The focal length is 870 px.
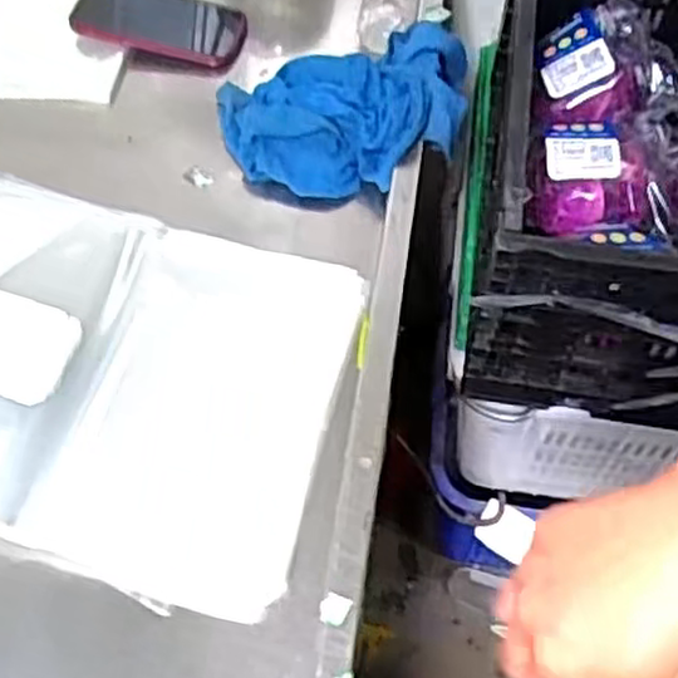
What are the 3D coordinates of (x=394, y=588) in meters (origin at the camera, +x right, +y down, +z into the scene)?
(0.081, 0.368, 1.326)

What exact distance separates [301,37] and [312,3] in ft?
0.118

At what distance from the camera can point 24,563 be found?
55.6 centimetres

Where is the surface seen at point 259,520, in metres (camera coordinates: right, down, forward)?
(-0.054, 0.121, 0.591)

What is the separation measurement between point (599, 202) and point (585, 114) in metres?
0.107

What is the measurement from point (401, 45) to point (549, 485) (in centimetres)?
55.8

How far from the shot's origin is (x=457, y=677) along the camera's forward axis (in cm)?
127.6

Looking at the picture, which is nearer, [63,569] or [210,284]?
[63,569]

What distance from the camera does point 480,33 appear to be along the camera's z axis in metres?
1.032

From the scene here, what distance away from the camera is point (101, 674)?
20.86 inches

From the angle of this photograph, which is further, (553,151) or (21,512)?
(553,151)

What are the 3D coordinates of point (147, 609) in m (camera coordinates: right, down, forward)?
(-0.121, 0.171, 0.554)

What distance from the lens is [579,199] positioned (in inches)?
30.27

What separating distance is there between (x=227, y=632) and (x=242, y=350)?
7.88 inches

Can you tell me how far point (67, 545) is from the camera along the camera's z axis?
565 millimetres

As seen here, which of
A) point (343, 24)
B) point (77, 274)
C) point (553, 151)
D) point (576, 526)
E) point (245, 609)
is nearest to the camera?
point (576, 526)

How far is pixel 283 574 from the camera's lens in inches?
22.37

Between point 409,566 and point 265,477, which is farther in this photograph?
point 409,566

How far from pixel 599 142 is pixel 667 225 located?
92 mm

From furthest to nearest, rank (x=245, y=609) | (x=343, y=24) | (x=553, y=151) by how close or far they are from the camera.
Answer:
(x=343, y=24)
(x=553, y=151)
(x=245, y=609)

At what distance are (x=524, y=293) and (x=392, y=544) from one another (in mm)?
789

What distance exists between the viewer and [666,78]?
0.806m

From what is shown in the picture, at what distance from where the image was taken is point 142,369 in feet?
2.065
